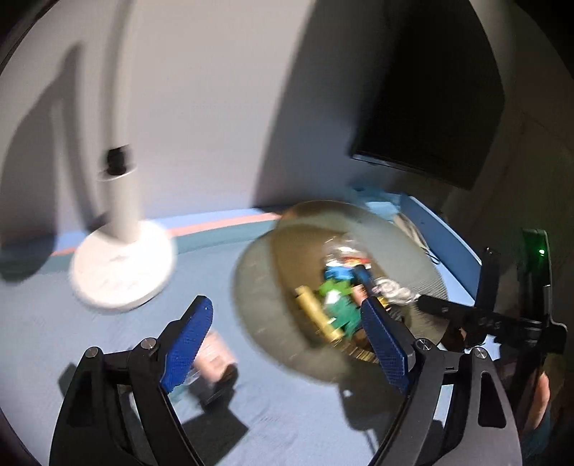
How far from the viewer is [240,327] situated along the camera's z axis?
228mm

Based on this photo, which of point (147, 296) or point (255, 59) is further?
point (255, 59)

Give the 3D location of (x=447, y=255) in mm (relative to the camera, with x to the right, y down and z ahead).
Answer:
(425, 39, 464)

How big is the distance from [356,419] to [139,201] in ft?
1.356

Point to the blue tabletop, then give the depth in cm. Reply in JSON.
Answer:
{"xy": [287, 412], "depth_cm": 16.6}

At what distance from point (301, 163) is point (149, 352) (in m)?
0.399

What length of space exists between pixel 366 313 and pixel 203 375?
160mm

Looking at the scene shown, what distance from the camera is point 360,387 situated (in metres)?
0.199

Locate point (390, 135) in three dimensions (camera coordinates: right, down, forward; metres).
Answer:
(0.176, -0.174, 0.307)

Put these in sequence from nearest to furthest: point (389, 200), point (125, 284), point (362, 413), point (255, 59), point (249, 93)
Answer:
point (362, 413)
point (125, 284)
point (255, 59)
point (249, 93)
point (389, 200)

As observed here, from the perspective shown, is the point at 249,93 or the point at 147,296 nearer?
the point at 147,296

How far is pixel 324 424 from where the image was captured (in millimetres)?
161

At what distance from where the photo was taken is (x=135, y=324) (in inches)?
7.36

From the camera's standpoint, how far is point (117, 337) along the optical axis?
16.7cm

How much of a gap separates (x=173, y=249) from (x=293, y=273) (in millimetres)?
162

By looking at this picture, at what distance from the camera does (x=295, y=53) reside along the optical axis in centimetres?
24.3

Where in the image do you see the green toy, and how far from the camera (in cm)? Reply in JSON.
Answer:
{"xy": [344, 310], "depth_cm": 24.3}

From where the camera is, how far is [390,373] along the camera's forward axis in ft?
0.235

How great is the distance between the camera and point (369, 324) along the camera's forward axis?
101mm
